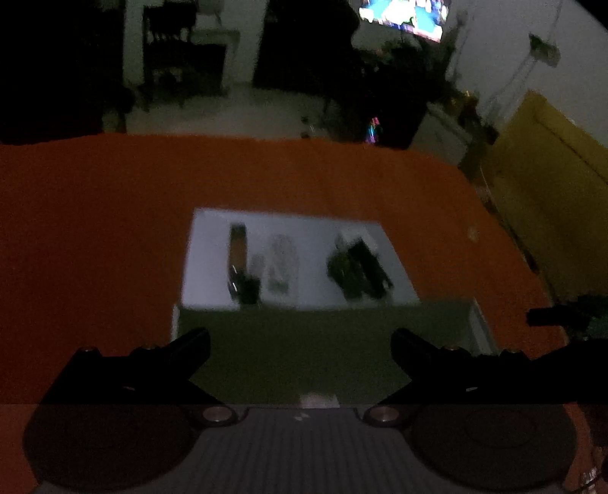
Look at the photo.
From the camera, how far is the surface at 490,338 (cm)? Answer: about 29 cm
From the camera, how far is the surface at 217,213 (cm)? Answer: about 47 cm
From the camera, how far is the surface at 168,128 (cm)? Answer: about 170 cm
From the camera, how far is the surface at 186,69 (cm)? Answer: about 183 cm
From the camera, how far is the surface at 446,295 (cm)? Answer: about 50 cm
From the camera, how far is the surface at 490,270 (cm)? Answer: about 59 cm
